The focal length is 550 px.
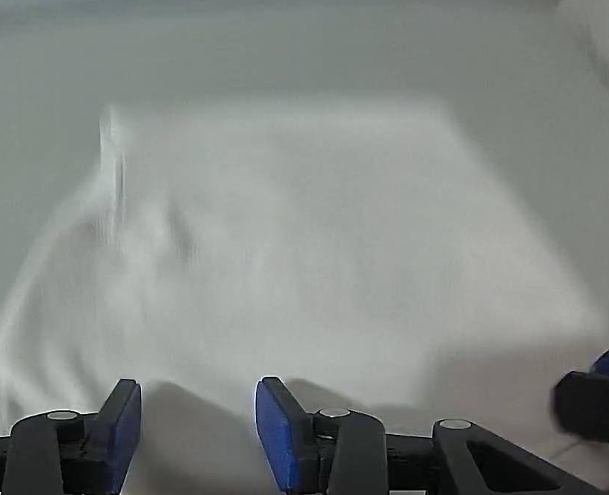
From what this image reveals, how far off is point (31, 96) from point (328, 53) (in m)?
0.232

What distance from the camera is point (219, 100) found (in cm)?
35.7

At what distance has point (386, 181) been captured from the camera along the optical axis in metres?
0.289

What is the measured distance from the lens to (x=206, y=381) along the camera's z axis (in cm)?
19.8

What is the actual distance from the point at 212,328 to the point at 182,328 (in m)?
0.012

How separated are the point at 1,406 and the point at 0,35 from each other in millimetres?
466

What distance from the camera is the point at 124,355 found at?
0.204 metres

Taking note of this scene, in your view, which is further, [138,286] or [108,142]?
[108,142]

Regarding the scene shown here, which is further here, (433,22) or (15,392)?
(433,22)

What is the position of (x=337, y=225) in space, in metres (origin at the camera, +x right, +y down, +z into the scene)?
(0.016, -0.010, 0.264)

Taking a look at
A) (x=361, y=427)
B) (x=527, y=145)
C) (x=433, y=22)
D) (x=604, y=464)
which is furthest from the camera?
(x=433, y=22)

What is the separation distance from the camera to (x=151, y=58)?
16.21 inches

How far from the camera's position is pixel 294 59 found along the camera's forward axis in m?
0.403

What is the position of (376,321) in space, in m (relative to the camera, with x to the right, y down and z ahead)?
(0.030, 0.030, 0.223)

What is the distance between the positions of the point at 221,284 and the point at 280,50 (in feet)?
0.814

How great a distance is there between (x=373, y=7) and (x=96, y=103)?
0.284 m

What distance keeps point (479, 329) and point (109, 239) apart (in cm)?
17.5

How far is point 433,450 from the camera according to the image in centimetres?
9.6

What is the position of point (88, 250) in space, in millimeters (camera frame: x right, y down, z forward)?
(-102, 1, 250)

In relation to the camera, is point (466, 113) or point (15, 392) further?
point (466, 113)

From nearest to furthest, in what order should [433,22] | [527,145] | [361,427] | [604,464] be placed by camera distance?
1. [361,427]
2. [604,464]
3. [527,145]
4. [433,22]

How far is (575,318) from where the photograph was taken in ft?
0.725

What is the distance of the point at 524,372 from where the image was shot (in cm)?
20.4
